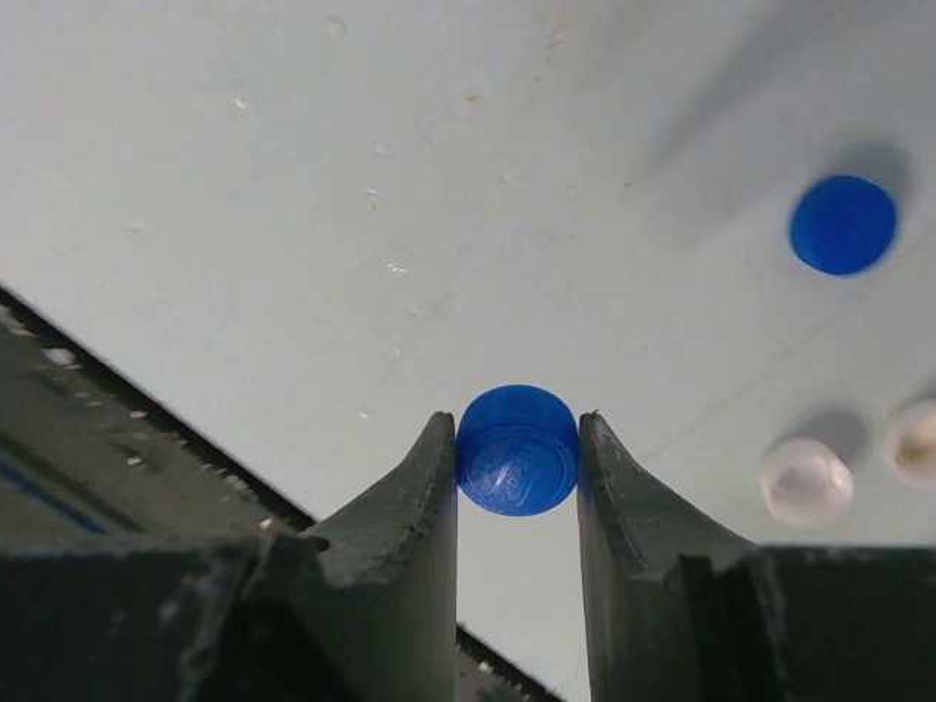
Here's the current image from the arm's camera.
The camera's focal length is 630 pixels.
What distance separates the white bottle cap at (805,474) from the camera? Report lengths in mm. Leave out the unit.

235

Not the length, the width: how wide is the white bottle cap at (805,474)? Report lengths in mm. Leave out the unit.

32

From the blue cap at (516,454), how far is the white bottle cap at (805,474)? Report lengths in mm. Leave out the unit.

151

